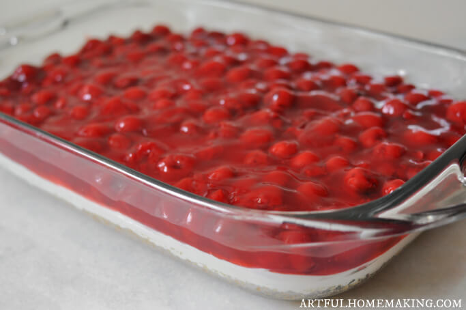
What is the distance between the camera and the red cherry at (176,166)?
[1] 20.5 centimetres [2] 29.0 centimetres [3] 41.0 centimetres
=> 3
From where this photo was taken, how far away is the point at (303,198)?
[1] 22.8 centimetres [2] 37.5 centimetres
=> 2
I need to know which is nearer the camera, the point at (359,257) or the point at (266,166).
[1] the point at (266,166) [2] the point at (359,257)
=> 2
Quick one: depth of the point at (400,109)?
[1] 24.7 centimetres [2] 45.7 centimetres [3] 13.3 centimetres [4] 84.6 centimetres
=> 2
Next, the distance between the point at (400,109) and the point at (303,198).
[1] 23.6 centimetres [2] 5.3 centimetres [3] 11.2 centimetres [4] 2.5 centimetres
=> 3
